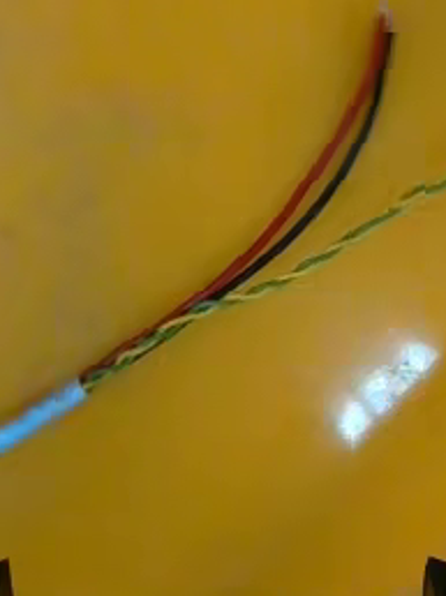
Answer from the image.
Can you tell me whether the spot at pixel 290,546 or the spot at pixel 160,162 is closer to the camera? Use a full sentence. Answer: Of the spot at pixel 160,162 and the spot at pixel 290,546, the one nearer the lens is the spot at pixel 160,162.
How far is the spot at pixel 135,398 from the spot at pixel 192,564? Use a full sentence. Answer: distance from the spot at pixel 135,398 to the spot at pixel 192,564 is roughly 0.050 m
Which lies at the greater depth: the spot at pixel 160,287 or the spot at pixel 412,525? Use a full sentence. Answer: Between the spot at pixel 160,287 and the spot at pixel 412,525, the more distant from the lens is the spot at pixel 412,525.
Estimate depth: the spot at pixel 192,564. Use a full sentence. Answer: From where the picture was taken, the spot at pixel 192,564 is about 0.229 m away.
How far away from the viewer does the spot at pixel 239,356 sit? Use a full sentence. Answer: From the lens, the spot at pixel 239,356 is about 0.199 m away.
Find the depth of the spot at pixel 135,398. Use a full sentence. Answer: The spot at pixel 135,398 has a depth from the camera of 0.203 m.
how far between the spot at pixel 160,162 and the spot at pixel 239,356
Use a full sentence. Answer: The actual distance between the spot at pixel 160,162 and the spot at pixel 239,356 is close to 0.048 m.
distance the spot at pixel 290,546 and the spot at pixel 160,287
Use a full sentence. Answer: Taking depth into account, the spot at pixel 290,546 and the spot at pixel 160,287 are 0.077 m apart.
